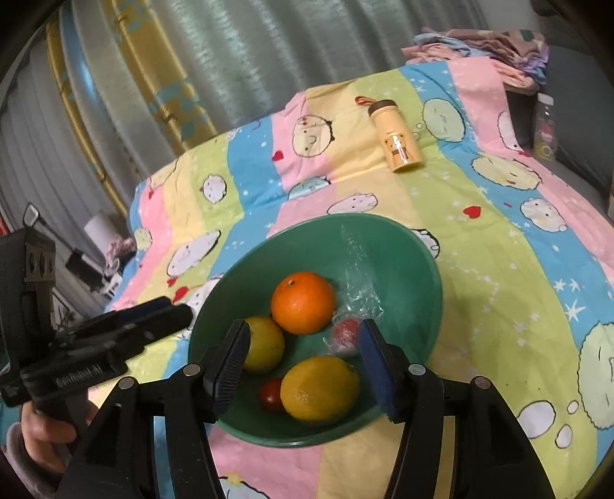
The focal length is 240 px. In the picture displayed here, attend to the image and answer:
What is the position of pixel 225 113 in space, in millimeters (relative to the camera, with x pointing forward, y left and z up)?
(781, 322, 605)

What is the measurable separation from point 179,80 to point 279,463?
1217 mm

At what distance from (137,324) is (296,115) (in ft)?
1.61

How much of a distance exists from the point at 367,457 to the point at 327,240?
20.1cm

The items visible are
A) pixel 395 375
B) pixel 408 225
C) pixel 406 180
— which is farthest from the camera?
pixel 406 180

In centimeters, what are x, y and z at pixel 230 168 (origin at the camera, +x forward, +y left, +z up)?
(52.4, 18.0, 22.8)

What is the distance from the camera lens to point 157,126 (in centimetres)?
82.7

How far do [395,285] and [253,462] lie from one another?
0.20 meters

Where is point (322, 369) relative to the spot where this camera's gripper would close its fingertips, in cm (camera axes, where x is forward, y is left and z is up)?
(1.9, -1.0, -3.6)

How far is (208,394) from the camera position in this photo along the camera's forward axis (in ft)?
0.22

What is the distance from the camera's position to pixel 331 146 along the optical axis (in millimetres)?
453

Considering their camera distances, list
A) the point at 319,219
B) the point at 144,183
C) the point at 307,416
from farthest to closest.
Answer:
the point at 144,183 → the point at 319,219 → the point at 307,416

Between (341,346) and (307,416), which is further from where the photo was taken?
(341,346)

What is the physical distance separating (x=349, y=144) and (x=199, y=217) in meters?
0.43

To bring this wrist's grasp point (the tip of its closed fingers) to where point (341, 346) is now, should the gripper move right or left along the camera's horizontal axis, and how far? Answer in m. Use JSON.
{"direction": "right", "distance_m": 0.029}

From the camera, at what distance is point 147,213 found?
615 millimetres

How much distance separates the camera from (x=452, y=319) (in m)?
0.18

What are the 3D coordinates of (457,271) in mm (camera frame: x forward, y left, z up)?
(209, -158, -9)

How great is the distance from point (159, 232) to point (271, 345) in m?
0.63

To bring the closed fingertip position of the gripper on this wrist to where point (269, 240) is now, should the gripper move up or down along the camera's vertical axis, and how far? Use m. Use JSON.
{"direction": "up", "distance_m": 0.061}

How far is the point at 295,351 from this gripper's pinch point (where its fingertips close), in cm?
10.9

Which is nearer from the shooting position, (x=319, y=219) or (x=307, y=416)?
(x=307, y=416)

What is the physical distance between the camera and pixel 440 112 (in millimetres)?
376

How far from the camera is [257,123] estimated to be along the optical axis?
501mm

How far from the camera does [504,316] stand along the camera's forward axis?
0.500ft

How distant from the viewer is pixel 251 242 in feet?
1.40

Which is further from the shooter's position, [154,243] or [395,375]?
[154,243]
